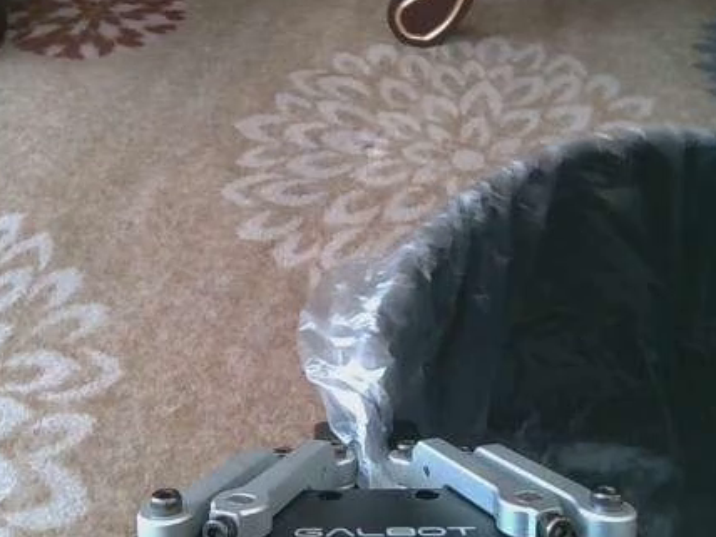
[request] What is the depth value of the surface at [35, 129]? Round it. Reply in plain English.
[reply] Relative to the camera, the surface at [35, 129] sits at a depth of 66 centimeters.
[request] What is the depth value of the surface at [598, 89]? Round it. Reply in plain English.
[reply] Relative to the camera, the surface at [598, 89] sits at a depth of 73 centimeters.
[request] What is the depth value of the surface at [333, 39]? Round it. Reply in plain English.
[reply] Relative to the camera, the surface at [333, 39] sits at a depth of 78 centimeters.
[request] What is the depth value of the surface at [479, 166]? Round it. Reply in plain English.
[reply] Relative to the camera, the surface at [479, 166] sits at a depth of 64 centimeters.
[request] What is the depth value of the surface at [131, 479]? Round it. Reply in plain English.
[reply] Relative to the camera, the surface at [131, 479] sits at a depth of 42 centimeters.
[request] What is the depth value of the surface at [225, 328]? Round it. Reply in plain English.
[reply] Relative to the camera, the surface at [225, 328] sits at a depth of 51 centimeters.
